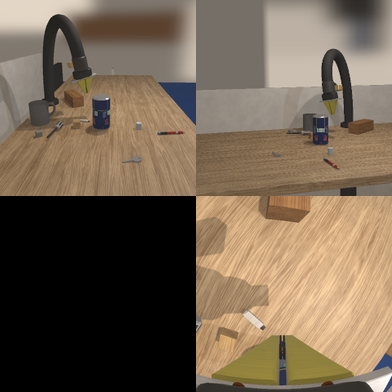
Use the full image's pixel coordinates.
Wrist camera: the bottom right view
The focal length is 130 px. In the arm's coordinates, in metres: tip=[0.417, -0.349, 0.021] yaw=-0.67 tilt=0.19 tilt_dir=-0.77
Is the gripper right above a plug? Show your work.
Plug: pixel (254, 319)
Where the gripper would land: (268, 305)
Error right in the image ~ -0.026 m
Error up in the image ~ -0.022 m
Image right, in the arm's axes = (cos(yaw), sin(yaw)) = (cos(-0.67), sin(-0.67)) = (0.784, -0.621)
Image up, in the arm's axes = (-sin(yaw), cos(yaw)) = (0.621, 0.784)
Move = error right * image right + error up * image up = -0.026 * (0.784, -0.621) + (-0.022) * (0.621, 0.784) = (-0.034, -0.001) m
Target = tip + move = (0.417, -0.349) + (-0.034, -0.001) = (0.383, -0.350) m
Distance to move = sqrt((-0.034)**2 + (-0.001)**2) = 0.034 m
Lined up (within 0.02 m)? 0.034 >= 0.02, so no
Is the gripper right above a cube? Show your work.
Cube: pixel (227, 340)
Where the gripper would land: (268, 305)
Error right in the image ~ -0.069 m
Error up in the image ~ -0.045 m
Image right, in the arm's axes = (cos(yaw), sin(yaw)) = (cos(-0.67), sin(-0.67)) = (0.784, -0.621)
Image up, in the arm's axes = (-sin(yaw), cos(yaw)) = (0.621, 0.784)
Move = error right * image right + error up * image up = -0.069 * (0.784, -0.621) + (-0.045) * (0.621, 0.784) = (-0.082, 0.008) m
Target = tip + move = (0.417, -0.349) + (-0.082, 0.008) = (0.335, -0.341) m
Distance to move = sqrt((-0.082)**2 + 0.008**2) = 0.082 m
Lined up (within 0.02 m)? 0.082 >= 0.02, so no
